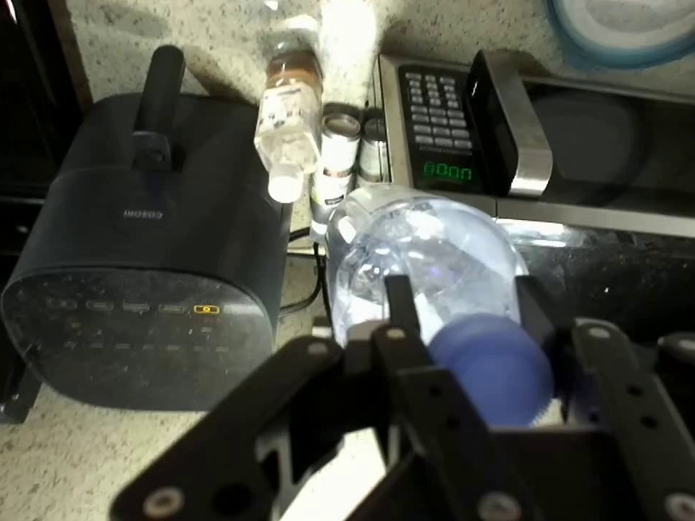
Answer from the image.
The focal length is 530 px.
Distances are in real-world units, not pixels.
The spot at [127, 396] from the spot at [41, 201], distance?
~28.6 centimeters
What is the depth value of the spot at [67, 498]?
~60.8 centimeters
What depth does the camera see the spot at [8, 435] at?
~64.0 centimeters
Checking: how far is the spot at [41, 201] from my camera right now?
~70.8 centimeters
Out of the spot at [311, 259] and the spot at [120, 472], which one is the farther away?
the spot at [311, 259]
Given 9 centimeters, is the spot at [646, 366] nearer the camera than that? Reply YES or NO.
NO
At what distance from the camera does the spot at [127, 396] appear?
~63.0 centimeters
